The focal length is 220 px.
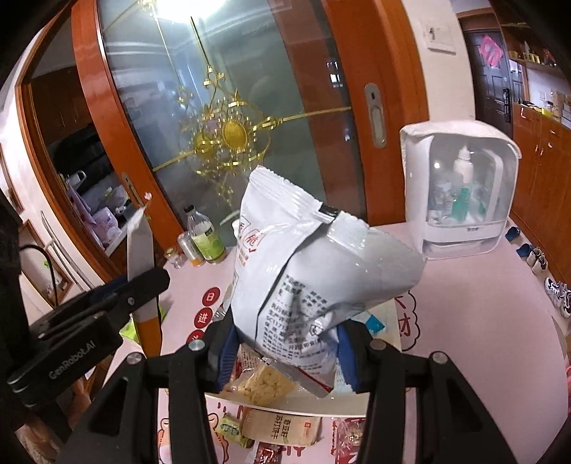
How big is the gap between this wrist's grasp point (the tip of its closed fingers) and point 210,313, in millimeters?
435

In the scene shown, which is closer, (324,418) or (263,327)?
(263,327)

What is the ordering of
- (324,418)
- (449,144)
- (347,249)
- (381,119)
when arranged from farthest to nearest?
(381,119) → (449,144) → (324,418) → (347,249)

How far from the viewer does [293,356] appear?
0.283 ft

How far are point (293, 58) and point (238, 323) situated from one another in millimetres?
533

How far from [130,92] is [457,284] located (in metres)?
0.968

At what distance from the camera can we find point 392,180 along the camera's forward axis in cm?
50.1

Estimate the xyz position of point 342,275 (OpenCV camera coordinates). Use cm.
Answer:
(2.0, 1.0, 7.5)

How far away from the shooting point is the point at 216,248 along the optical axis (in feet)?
2.022

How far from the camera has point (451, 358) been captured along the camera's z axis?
257mm

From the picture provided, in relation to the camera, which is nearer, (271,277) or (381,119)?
(271,277)

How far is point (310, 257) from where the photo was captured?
7.7 cm

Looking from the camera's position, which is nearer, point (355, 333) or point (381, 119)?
point (355, 333)

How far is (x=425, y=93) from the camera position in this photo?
326 millimetres

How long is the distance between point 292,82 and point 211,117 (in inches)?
8.54

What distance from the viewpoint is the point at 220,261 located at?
0.642 m

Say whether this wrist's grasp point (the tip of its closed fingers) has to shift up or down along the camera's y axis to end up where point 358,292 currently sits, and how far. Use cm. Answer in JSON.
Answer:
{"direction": "up", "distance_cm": 1.9}

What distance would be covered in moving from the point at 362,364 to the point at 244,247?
0.068 meters

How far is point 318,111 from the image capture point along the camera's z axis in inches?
17.26

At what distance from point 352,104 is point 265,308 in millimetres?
496

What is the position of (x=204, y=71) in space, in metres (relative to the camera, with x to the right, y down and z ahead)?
(-0.197, -0.423, 0.376)

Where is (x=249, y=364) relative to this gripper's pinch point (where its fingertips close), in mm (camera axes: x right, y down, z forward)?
(-63, 165, 199)

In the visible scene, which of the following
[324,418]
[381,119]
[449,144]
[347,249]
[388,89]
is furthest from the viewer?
[381,119]

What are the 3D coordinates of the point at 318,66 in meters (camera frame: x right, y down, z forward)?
(0.073, -0.402, 0.364)

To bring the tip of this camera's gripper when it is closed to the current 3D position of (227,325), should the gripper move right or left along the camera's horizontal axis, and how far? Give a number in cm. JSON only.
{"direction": "left", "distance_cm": 2.7}

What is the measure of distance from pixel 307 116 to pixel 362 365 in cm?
51.9

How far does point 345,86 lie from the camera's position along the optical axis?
384 mm
